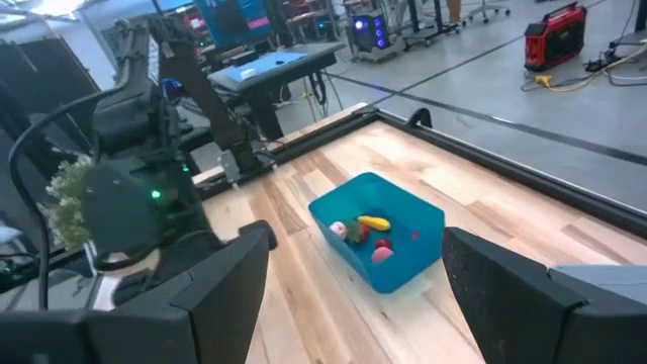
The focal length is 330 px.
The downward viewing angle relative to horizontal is 30°.
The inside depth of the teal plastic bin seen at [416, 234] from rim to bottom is 6.1 cm.
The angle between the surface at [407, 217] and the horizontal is 80°.
